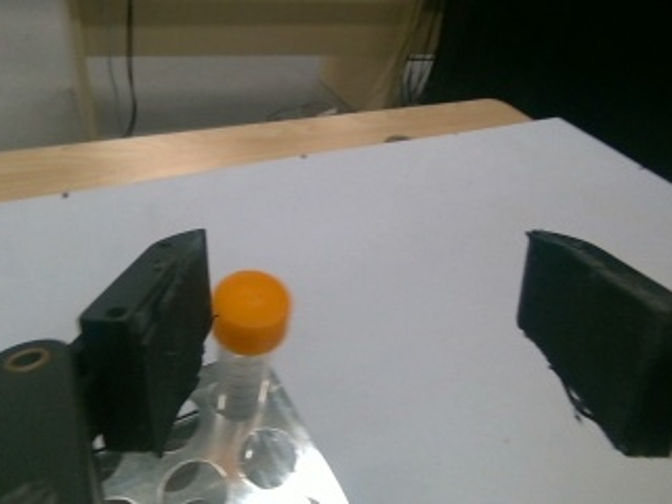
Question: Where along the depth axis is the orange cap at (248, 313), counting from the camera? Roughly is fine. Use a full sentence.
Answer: From where the picture was taken, the orange cap at (248, 313) is about 11 centimetres away.

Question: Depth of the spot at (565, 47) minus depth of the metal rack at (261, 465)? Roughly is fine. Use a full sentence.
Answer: The range offset of the spot at (565, 47) beyond the metal rack at (261, 465) is 110 centimetres.

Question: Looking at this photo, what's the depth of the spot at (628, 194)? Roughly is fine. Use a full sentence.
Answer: Relative to the camera, the spot at (628, 194) sits at a depth of 49 centimetres.

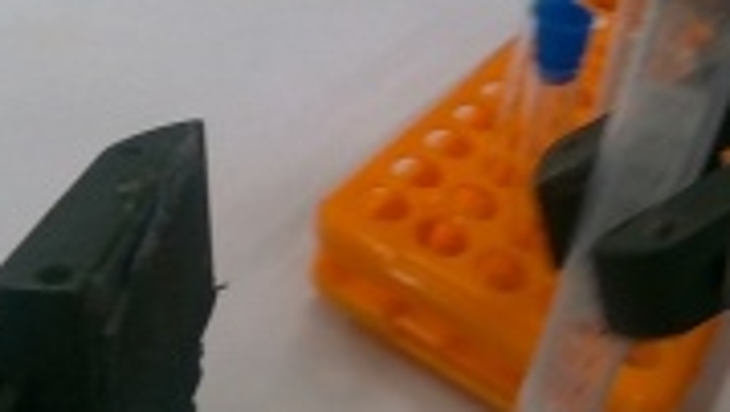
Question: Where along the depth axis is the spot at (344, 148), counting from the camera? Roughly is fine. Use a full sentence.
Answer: From where the picture was taken, the spot at (344, 148) is about 39 centimetres away.

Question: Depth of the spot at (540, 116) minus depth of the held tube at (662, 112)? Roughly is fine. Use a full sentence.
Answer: The range offset of the spot at (540, 116) beyond the held tube at (662, 112) is 12 centimetres.

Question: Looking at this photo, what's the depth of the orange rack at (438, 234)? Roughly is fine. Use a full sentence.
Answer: Relative to the camera, the orange rack at (438, 234) sits at a depth of 29 centimetres.

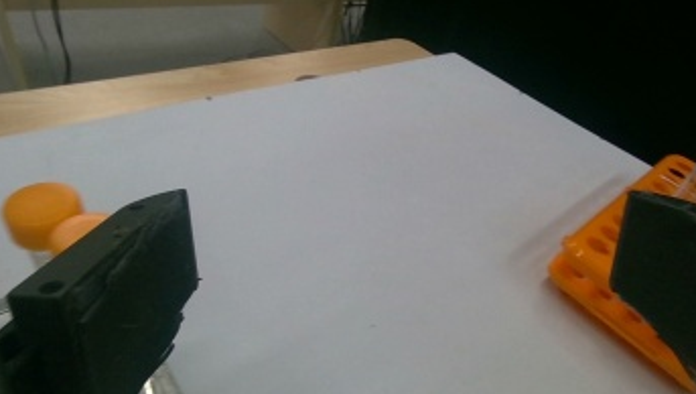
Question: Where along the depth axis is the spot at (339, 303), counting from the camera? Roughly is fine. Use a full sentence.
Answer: From where the picture was taken, the spot at (339, 303) is about 28 centimetres away.

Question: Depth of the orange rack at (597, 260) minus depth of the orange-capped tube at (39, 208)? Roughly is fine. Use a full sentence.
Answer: The range offset of the orange rack at (597, 260) beyond the orange-capped tube at (39, 208) is 15 centimetres.

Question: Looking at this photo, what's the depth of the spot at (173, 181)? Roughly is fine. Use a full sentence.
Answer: Relative to the camera, the spot at (173, 181) sits at a depth of 34 centimetres.

